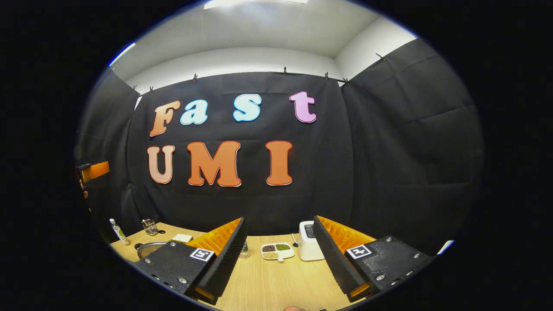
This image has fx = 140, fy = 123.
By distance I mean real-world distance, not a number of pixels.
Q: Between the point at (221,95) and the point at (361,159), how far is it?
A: 108.4cm.
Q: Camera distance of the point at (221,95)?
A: 81.0cm.
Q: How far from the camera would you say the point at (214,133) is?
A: 76.8cm.
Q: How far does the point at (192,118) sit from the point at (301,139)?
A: 74.8cm.
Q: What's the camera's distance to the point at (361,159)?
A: 81.6cm.
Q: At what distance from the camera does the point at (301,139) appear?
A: 87.2cm.
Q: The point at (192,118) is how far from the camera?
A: 75.8cm.
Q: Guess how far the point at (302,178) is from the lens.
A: 83.7cm.
